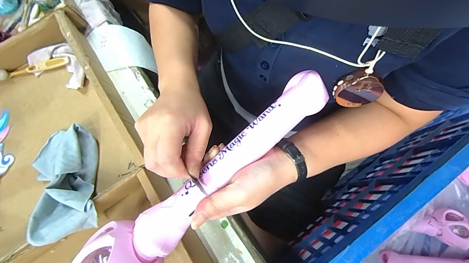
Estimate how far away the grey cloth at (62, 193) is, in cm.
31.5
